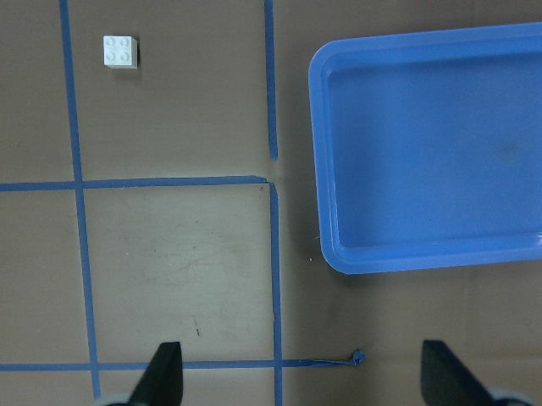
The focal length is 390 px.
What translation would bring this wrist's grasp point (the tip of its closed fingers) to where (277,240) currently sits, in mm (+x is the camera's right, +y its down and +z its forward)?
(-7, -12, 331)

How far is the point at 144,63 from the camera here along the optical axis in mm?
468

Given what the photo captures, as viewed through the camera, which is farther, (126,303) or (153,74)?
(126,303)

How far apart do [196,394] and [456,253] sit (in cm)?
37.6

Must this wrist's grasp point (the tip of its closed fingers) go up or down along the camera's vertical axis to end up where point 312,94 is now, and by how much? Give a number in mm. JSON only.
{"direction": "up", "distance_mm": 181}

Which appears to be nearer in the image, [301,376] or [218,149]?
[218,149]

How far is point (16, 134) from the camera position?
0.480m

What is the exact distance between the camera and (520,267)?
0.490 meters

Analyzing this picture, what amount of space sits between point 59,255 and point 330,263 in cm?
34.0

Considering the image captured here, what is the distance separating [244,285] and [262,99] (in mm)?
232

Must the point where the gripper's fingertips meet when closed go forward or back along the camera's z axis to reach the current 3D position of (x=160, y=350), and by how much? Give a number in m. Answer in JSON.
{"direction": "back", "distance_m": 0.023}

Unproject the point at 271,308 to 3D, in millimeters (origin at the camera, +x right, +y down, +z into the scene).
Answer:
(-2, 132, 502)

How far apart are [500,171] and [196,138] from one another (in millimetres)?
370

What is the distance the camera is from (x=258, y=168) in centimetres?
48.1

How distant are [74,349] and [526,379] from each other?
1.936ft

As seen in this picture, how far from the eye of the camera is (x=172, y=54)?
46.6 cm

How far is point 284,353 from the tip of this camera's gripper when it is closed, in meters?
0.374

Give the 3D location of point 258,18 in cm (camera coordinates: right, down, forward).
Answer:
(-1.7, -21.9, 46.0)

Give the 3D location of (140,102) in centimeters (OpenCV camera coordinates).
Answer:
(-16.0, -12.3, 47.4)

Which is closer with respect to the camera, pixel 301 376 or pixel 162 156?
pixel 162 156

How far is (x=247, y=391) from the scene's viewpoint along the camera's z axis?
0.515m

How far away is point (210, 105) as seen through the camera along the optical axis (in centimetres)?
47.3

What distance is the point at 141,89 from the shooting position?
1.547ft

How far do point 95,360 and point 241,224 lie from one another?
10.45 inches

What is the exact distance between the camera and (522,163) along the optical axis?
47.3 cm
